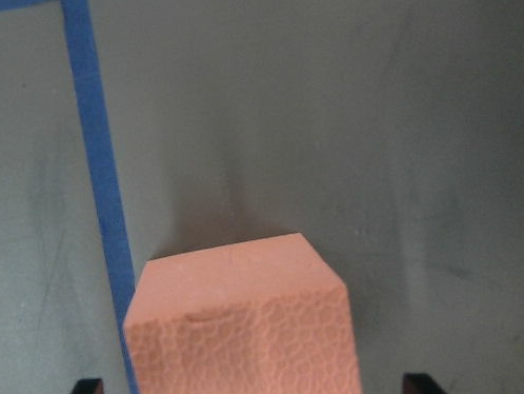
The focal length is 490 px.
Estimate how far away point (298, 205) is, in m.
0.185
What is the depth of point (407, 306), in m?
0.193
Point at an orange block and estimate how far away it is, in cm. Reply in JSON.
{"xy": [240, 338], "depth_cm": 13.0}
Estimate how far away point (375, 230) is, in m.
0.187
